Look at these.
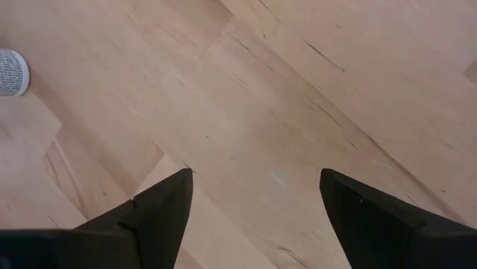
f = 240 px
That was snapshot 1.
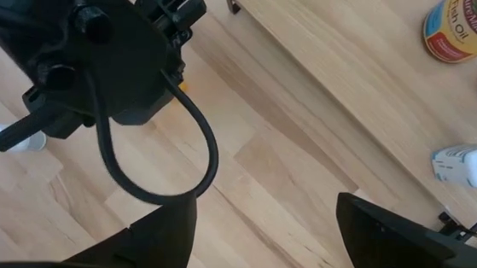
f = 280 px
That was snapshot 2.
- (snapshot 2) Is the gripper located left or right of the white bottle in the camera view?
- left
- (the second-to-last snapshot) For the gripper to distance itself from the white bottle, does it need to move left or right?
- right
